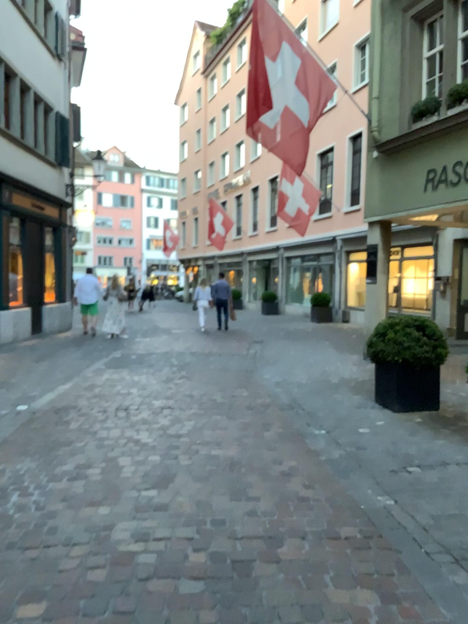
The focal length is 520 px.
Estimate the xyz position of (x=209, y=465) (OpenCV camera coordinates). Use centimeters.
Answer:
(-16, 112, 367)

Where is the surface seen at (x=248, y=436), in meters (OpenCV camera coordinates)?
(0.13, 1.10, 4.41)

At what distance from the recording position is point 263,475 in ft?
11.6

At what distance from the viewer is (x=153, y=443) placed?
4.12 m

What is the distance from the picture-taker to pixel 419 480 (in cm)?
359

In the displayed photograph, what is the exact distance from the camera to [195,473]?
11.6 ft

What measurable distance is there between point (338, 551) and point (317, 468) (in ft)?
3.82

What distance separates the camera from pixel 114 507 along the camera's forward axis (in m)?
2.97

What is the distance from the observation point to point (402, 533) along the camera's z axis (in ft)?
9.27

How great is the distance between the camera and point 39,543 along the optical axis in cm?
255

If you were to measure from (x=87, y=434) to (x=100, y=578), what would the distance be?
2.20 metres

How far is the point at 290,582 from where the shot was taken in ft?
7.51

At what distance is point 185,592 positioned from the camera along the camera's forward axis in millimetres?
2186

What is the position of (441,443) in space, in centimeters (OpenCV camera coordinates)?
(173, 115, 436)
